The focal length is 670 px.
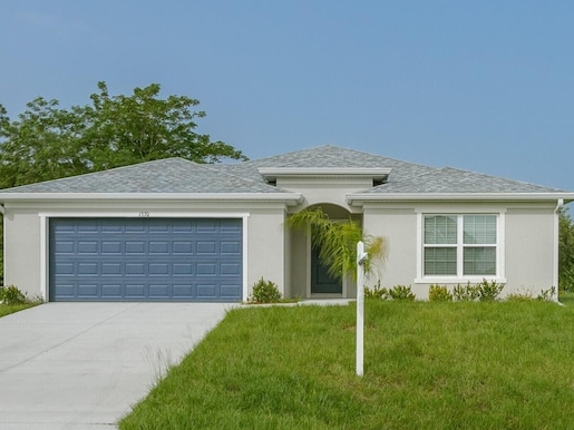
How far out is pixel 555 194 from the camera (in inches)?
653

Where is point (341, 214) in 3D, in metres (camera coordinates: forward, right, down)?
(19.04, 1.56, -0.02)

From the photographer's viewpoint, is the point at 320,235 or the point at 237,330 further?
the point at 320,235

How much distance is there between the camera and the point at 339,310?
1298cm

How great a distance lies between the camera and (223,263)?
55.2ft

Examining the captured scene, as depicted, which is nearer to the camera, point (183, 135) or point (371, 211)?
point (371, 211)

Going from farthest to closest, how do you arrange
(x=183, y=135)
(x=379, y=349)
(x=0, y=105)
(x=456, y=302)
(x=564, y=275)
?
(x=0, y=105) → (x=183, y=135) → (x=564, y=275) → (x=456, y=302) → (x=379, y=349)

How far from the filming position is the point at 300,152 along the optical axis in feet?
69.2

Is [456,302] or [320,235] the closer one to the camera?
[456,302]

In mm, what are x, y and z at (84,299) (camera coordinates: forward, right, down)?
(16930, -5169, 2144)

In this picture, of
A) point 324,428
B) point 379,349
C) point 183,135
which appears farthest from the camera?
point 183,135

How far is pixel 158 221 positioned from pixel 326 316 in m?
6.47

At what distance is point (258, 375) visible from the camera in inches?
308

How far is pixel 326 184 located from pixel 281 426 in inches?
480

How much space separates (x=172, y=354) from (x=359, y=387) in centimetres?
339

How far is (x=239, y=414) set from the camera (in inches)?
255

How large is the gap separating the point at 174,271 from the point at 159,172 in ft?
12.2

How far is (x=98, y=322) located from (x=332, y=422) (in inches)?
322

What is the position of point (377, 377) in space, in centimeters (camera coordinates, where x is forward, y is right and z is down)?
(815, 110, 198)

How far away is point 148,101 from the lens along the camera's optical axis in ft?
117

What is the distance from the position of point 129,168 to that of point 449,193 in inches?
369

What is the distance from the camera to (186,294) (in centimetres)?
1684

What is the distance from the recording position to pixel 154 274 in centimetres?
1688
